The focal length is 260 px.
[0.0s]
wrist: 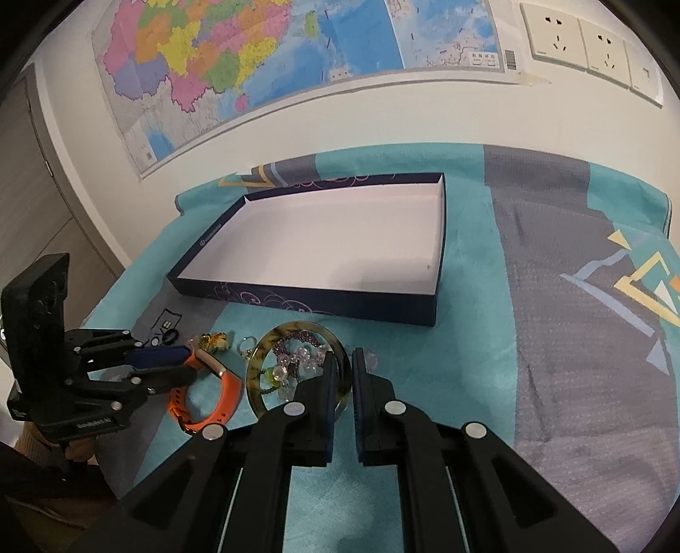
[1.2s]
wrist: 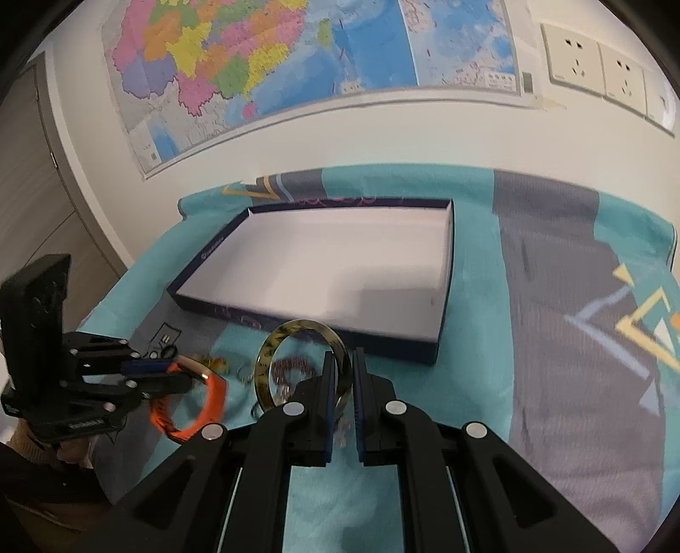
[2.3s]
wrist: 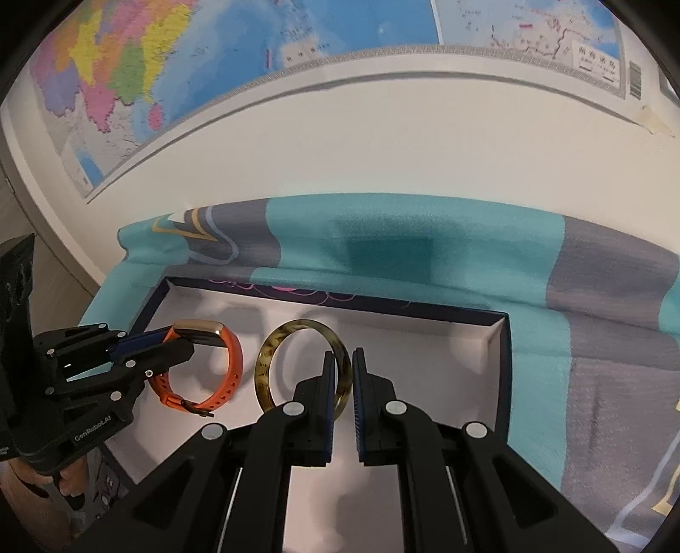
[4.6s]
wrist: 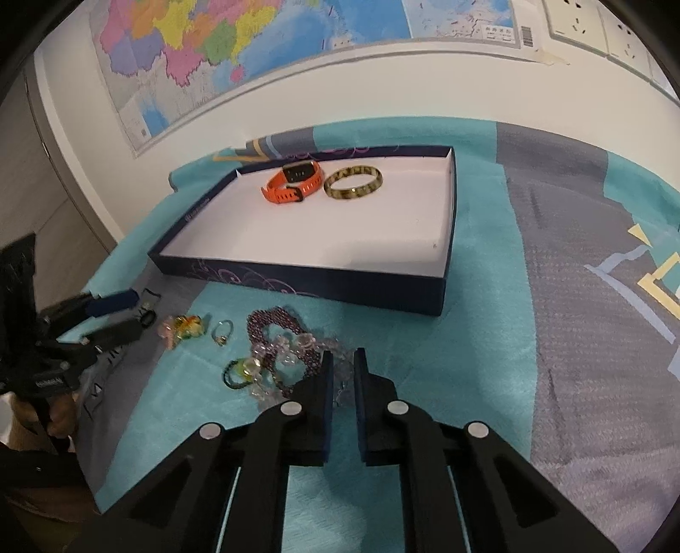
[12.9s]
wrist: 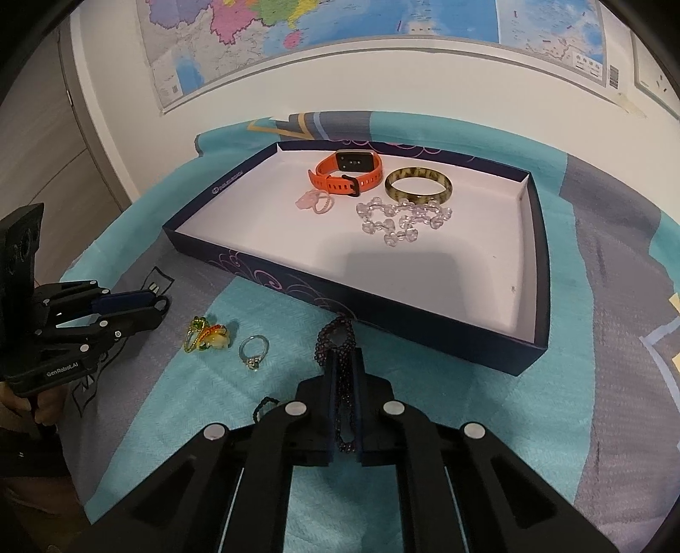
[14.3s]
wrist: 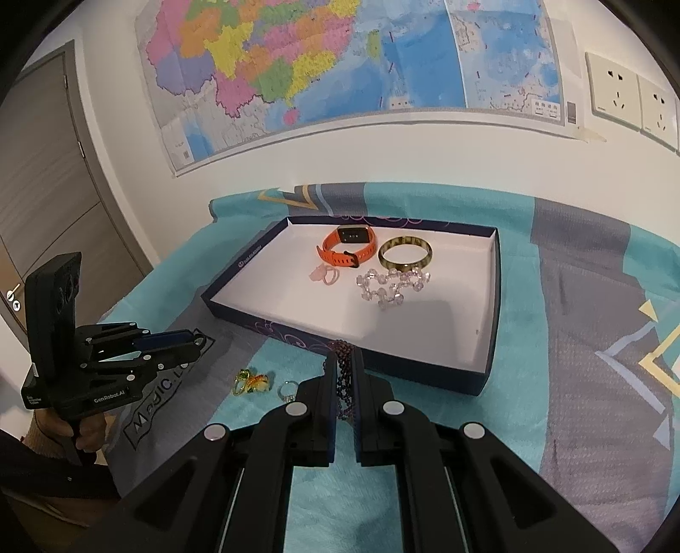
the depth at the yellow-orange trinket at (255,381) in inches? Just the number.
8
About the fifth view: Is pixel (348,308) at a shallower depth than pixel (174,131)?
Yep.
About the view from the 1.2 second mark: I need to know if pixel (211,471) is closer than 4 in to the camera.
Yep.
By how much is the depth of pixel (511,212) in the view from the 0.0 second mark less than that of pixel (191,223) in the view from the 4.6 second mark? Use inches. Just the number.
2
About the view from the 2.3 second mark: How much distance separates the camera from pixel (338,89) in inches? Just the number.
5
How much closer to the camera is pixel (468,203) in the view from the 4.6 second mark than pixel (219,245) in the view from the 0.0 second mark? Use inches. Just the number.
5
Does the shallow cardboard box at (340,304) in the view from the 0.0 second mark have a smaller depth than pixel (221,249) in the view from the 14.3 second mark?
Yep.
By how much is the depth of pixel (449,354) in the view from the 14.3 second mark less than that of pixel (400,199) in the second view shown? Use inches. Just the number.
4
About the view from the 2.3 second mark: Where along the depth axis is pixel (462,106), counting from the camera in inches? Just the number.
5
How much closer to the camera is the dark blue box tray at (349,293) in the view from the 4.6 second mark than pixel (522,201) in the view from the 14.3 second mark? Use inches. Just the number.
5
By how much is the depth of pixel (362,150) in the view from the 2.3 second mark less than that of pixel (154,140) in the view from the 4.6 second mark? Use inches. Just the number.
11
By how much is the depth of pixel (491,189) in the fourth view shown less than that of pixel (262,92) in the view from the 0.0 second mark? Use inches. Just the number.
4
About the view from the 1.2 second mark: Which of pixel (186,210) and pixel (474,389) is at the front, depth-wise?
pixel (474,389)
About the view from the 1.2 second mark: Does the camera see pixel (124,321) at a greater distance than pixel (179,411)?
Yep.
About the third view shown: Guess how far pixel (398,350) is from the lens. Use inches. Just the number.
6
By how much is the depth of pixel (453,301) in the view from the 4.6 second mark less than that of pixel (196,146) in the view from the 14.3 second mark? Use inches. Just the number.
14
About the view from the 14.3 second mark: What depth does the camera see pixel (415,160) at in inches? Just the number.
13
